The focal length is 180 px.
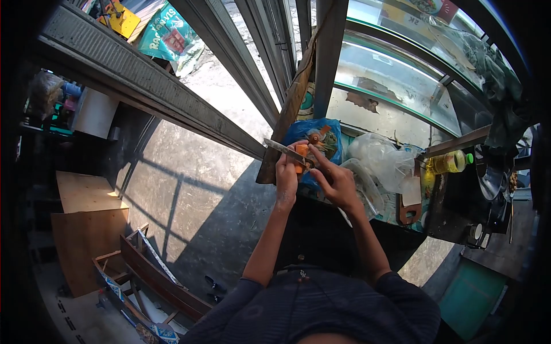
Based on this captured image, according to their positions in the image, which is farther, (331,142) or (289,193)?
(331,142)

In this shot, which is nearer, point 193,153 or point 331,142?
point 331,142

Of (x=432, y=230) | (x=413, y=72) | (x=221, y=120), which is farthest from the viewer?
(x=432, y=230)

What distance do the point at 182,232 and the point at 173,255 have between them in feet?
1.299

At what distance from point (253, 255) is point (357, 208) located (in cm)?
23.9

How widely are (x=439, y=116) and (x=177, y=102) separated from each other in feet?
2.990

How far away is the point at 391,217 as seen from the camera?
55.3 centimetres

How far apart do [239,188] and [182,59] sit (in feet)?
6.032

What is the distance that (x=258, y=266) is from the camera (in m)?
0.333

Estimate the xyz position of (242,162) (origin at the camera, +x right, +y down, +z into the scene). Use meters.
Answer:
(-0.287, -0.061, 1.522)

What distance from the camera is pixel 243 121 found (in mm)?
1544

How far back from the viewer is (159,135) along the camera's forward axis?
1.702 m

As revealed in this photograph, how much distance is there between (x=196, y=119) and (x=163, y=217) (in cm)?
196.6

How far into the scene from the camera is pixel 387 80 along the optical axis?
556 mm

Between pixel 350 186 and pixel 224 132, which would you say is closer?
pixel 224 132

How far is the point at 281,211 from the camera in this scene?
336 mm

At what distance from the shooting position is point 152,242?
1694mm

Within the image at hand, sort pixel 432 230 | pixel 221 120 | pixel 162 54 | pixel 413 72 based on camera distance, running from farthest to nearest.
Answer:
1. pixel 162 54
2. pixel 432 230
3. pixel 413 72
4. pixel 221 120

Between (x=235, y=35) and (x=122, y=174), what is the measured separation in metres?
2.795

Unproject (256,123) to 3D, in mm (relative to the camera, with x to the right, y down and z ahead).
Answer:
(-174, -405, 1515)

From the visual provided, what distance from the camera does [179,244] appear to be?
1.613m

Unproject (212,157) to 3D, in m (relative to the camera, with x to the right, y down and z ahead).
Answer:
(-0.586, -0.111, 1.567)

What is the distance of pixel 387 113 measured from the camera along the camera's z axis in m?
0.560
